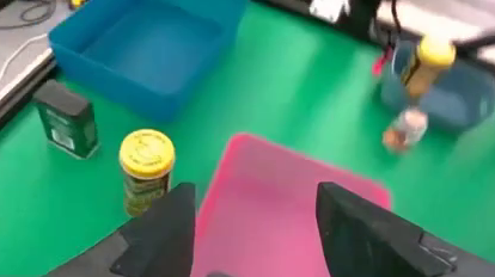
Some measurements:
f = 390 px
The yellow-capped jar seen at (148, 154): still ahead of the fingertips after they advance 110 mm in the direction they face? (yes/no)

Yes

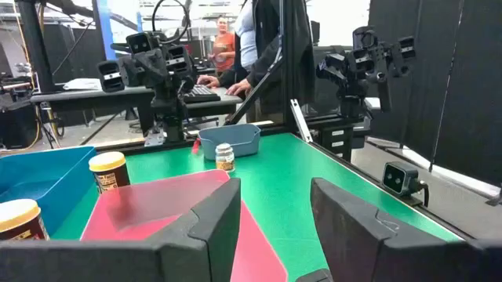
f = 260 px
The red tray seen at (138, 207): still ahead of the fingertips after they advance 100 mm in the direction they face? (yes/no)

Yes

